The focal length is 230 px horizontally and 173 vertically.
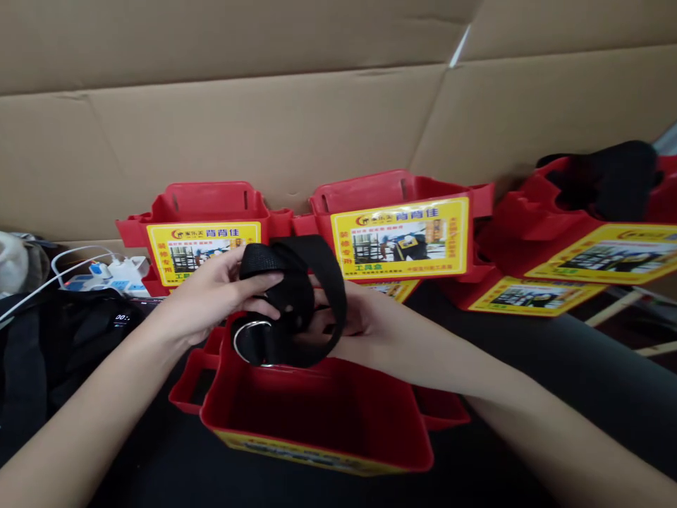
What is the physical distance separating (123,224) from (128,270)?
0.620 feet

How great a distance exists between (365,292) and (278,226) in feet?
0.528

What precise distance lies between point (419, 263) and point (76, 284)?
0.581 meters

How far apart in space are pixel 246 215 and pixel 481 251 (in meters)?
0.367

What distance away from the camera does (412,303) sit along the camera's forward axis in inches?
21.33

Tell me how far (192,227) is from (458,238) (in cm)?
27.8

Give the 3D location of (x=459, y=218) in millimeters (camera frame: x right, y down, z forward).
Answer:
(111, -48, 286)

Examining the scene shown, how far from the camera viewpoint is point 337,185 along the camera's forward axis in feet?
1.178

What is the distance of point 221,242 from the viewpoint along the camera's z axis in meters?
0.231

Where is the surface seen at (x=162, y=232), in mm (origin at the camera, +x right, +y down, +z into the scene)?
(-183, -30, 196)

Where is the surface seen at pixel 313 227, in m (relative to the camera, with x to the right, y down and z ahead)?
(-0.029, -0.043, 0.282)

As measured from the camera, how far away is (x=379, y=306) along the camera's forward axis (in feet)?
0.531

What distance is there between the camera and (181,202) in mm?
270

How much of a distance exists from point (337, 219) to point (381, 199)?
0.424ft

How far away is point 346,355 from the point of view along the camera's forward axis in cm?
15.2

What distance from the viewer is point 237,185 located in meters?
0.298

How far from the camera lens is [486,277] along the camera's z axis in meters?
0.446

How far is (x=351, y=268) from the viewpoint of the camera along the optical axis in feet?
0.963
